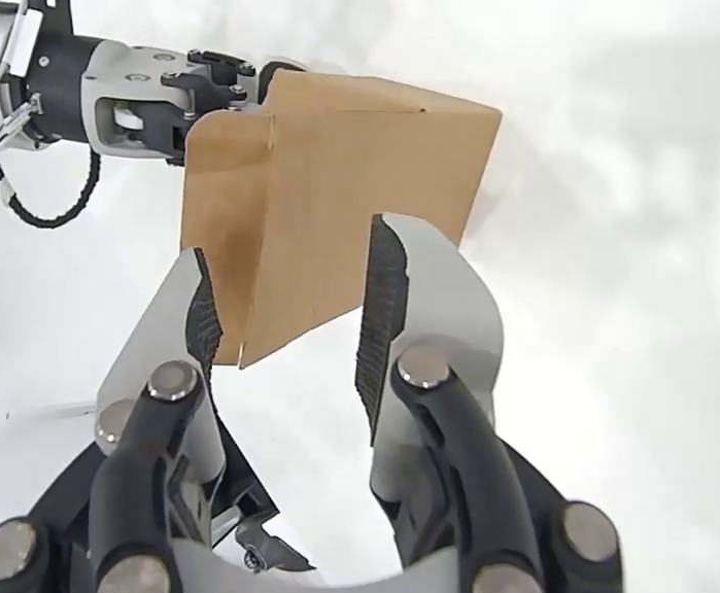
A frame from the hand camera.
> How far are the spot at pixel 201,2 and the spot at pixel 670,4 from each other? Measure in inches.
11.6 inches.
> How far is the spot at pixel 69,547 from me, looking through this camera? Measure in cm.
6.9 centimetres.
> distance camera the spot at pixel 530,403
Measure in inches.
10.9 inches.
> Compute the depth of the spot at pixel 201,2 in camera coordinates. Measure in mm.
332 millimetres.
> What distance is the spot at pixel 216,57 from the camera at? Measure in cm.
26.3 centimetres.
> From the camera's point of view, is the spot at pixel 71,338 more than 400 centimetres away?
No.
